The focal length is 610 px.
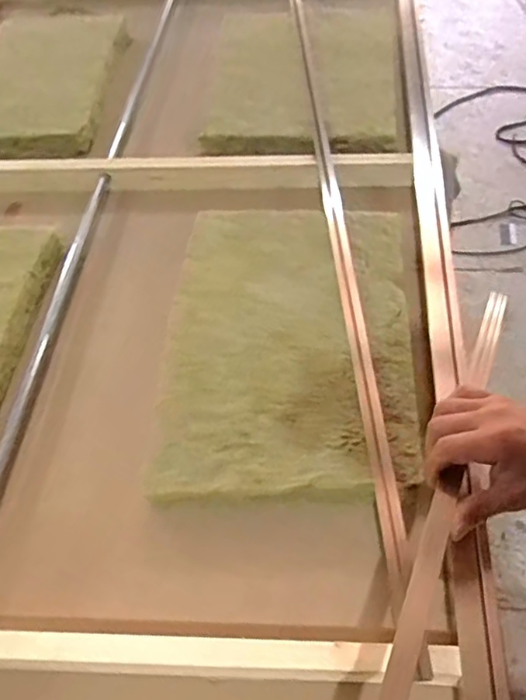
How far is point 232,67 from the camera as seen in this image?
4.008 ft

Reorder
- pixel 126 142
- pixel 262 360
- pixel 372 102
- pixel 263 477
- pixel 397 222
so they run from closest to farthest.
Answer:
pixel 263 477
pixel 262 360
pixel 397 222
pixel 372 102
pixel 126 142

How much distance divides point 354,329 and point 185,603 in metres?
0.372

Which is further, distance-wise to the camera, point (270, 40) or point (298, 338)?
point (270, 40)

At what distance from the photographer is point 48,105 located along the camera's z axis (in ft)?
4.071

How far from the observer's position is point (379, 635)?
550 mm

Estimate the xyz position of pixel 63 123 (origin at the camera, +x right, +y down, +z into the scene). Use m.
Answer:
(-0.361, -0.409, 1.186)

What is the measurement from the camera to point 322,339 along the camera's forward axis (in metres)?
0.739

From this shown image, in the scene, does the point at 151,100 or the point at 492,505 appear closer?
the point at 492,505

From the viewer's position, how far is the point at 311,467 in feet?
2.048

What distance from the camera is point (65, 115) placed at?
3.908 feet

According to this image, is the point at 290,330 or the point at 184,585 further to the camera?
the point at 290,330

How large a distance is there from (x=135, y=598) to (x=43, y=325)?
0.435 metres

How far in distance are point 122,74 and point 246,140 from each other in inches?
15.65

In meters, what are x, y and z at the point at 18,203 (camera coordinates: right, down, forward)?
(-0.403, -0.239, 1.069)

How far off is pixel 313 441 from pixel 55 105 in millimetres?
922

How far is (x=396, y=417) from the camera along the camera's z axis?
2.150 feet

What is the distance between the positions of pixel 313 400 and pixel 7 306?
1.455 feet

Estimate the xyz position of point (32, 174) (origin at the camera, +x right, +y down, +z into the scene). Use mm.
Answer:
(-385, -291, 1086)

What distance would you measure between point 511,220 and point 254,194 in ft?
6.245

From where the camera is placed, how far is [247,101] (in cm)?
113.5

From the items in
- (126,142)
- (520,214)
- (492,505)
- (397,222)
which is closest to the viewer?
(492,505)

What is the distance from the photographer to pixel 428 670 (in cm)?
48.2
